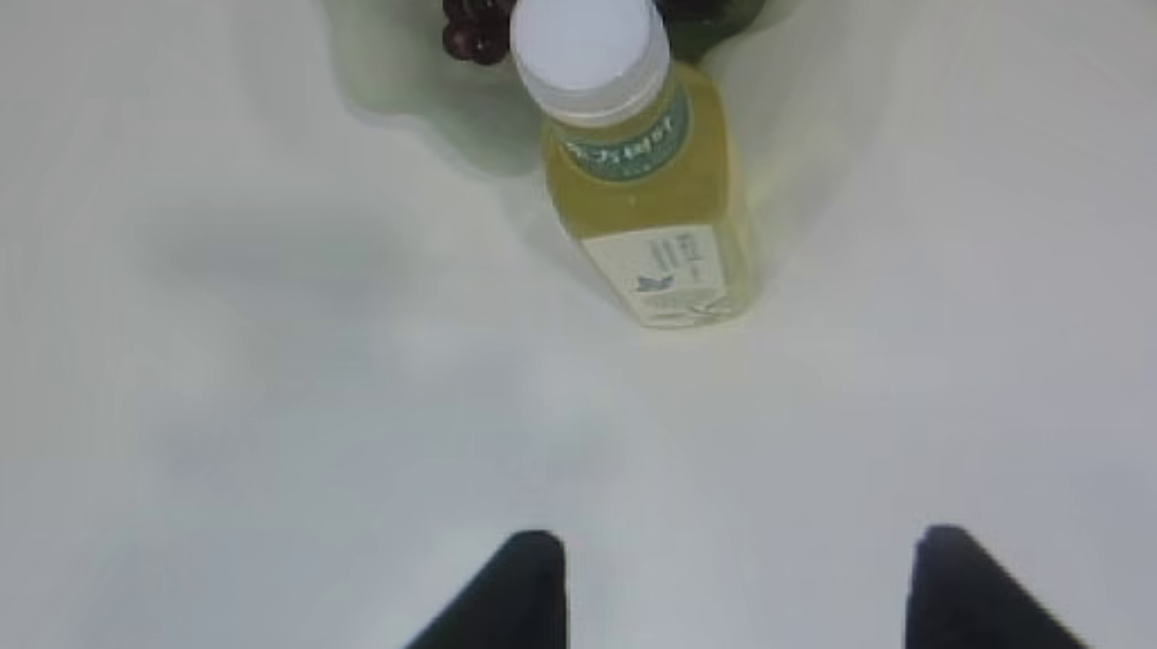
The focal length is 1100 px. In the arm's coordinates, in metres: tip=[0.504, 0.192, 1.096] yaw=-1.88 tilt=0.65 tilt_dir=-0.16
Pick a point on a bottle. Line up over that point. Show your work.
Bottle: pixel (645, 187)
Where the gripper would land: (812, 618)
Offset right in the image ≈ -0.045 m
Offset up in the image ≈ 0.127 m
Image right, in the arm's axes = (cos(yaw), sin(yaw)) = (cos(-1.88), sin(-1.88)) = (-0.304, -0.953)
Image up, in the arm's axes = (-sin(yaw), cos(yaw)) = (0.953, -0.304)
Move = offset right · image right + offset up · image up = -0.045 · (-0.304, -0.953) + 0.127 · (0.953, -0.304) = (0.135, 0.004) m
Target = tip + move = (0.504, 0.192) + (0.135, 0.004) = (0.639, 0.196) m
Length of the move = √(0.135² + 0.004²) = 0.135 m
Lined up already (within 0.02 m)? 0.135 ≥ 0.02, so no
